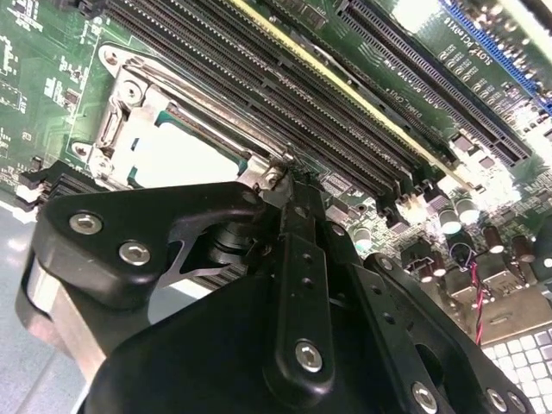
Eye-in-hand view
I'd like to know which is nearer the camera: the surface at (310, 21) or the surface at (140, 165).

Looks like the surface at (310, 21).

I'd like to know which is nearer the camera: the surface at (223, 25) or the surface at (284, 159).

Looks like the surface at (223, 25).

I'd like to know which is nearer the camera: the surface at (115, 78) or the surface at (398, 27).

Looks like the surface at (398, 27).

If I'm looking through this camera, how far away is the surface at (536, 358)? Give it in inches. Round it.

Somewhere near 6 inches.

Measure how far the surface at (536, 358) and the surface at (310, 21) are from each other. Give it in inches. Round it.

Roughly 7 inches.

